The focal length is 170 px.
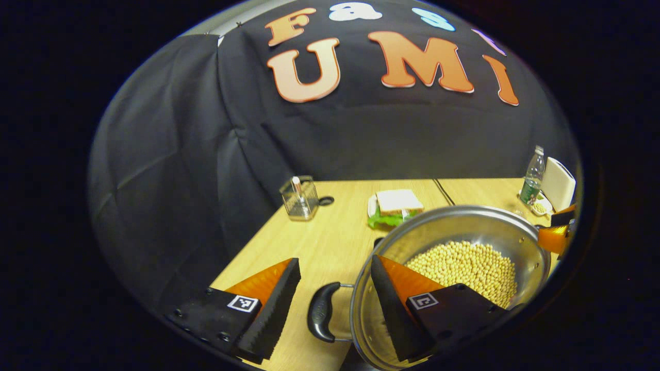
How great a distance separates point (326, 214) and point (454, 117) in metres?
0.612

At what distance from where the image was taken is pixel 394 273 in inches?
3.87

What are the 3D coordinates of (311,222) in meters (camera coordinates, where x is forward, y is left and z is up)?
(0.446, 0.050, -0.117)

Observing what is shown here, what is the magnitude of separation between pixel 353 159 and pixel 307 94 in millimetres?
325

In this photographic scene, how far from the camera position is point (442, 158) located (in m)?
0.530

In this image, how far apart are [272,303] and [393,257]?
0.508 ft

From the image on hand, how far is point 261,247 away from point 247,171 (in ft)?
1.349

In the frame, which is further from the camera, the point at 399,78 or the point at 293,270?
the point at 399,78

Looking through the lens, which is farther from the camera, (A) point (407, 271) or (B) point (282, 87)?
(B) point (282, 87)

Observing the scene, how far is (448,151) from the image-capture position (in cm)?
50.7

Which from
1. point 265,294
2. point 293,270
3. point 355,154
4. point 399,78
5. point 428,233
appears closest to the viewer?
point 265,294

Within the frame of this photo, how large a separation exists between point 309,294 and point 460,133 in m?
0.743

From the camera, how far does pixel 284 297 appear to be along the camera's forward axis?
0.081m

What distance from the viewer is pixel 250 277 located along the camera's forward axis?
0.296 feet

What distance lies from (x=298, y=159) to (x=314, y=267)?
49.4 centimetres

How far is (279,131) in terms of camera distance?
599 millimetres

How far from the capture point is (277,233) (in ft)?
1.369

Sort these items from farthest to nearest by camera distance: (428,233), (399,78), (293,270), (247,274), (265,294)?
(399,78) > (247,274) > (428,233) > (293,270) > (265,294)

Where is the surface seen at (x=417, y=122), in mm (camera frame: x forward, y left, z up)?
(467, -304, 248)

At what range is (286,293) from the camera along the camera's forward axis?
8.7 centimetres

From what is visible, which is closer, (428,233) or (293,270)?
(293,270)

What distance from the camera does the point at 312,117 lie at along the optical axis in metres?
0.541

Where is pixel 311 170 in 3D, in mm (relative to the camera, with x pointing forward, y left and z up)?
(688, 76, 72)
